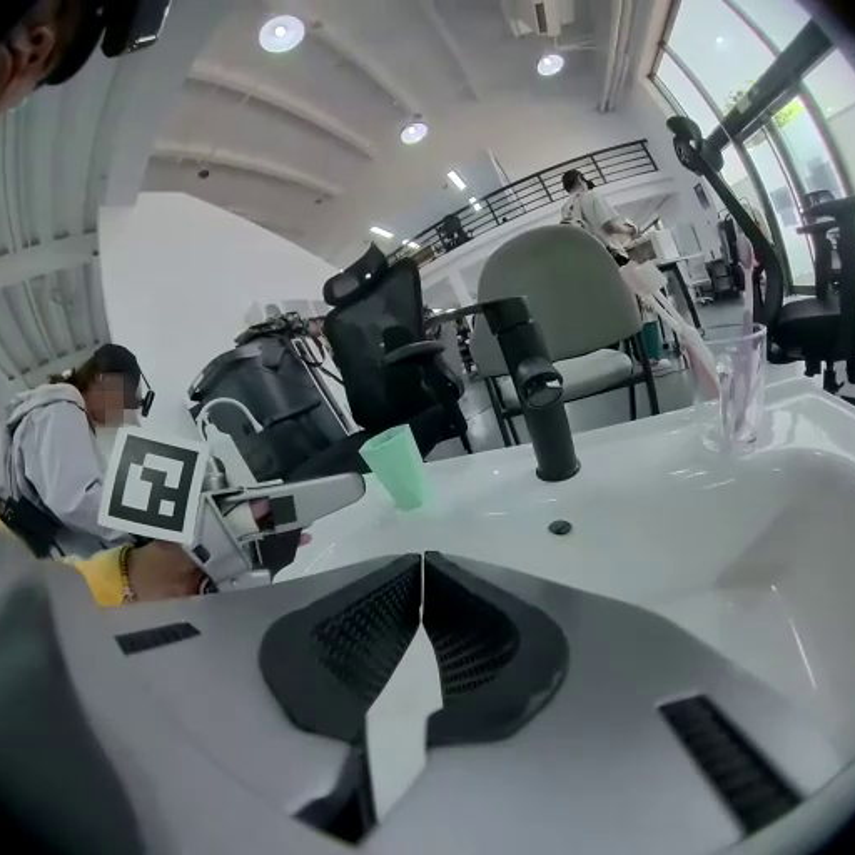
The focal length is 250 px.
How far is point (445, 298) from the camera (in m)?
5.02
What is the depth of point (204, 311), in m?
1.68
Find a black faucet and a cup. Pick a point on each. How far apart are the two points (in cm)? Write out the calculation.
Black faucet: pixel (540, 384), depth ≈ 13.8 cm
Cup: pixel (394, 458), depth ≈ 28.8 cm
Gap across the image ≈ 11.8 cm
Depth gap = 28.8 - 13.8 = 15.0 cm
Straight-line distance = √(gap across the image² + depth gap²) = √(11.8² + 15.0²) = 19.1 cm
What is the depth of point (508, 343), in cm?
20.7
